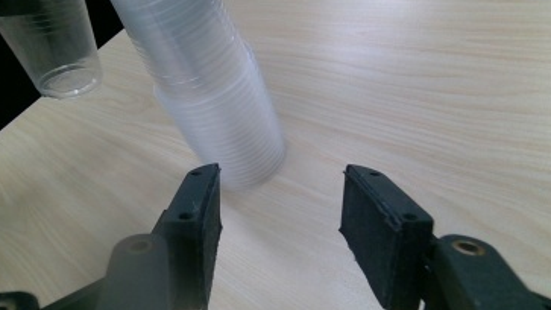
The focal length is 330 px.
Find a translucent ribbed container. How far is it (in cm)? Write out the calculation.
Position in the image: (211, 94)
Edge pixels: (158, 96), (250, 53)
Apparent size = √((250 − 158)² + (96 − 53)²) = 102 px
Physical size ≈ 6.4 cm
Depth = focal length × physical size / apparent size = 330 × 6.4 / 102 = 20.7 cm
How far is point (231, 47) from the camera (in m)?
0.193
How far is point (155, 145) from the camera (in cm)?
33.8
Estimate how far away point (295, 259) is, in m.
0.216
